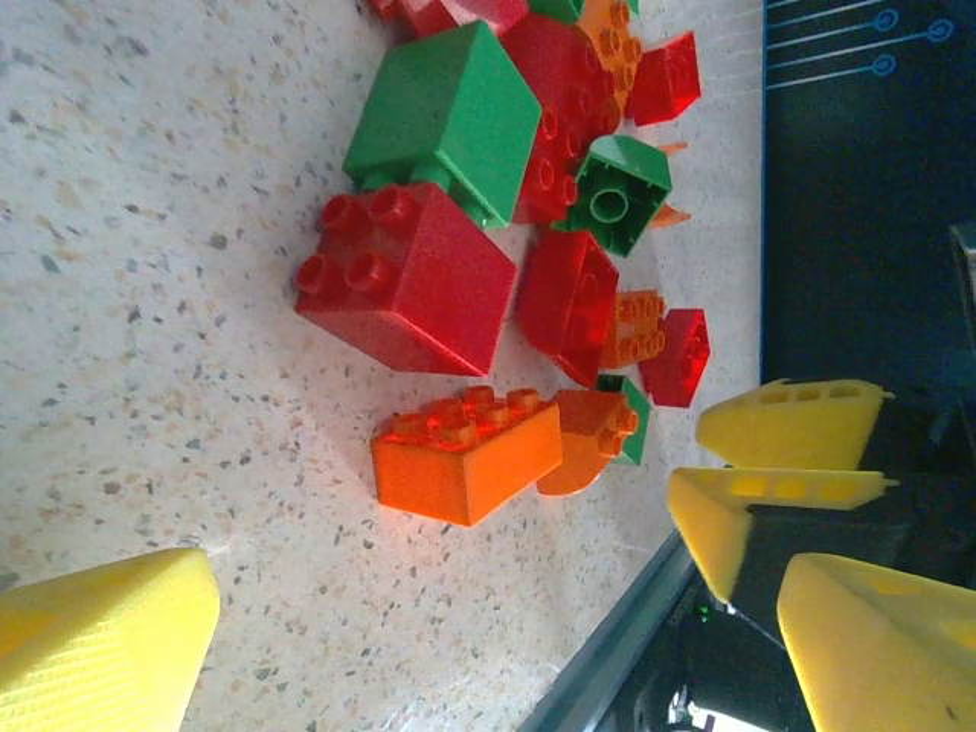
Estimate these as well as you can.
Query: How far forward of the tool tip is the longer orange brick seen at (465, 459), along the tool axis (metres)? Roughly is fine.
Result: 0.05
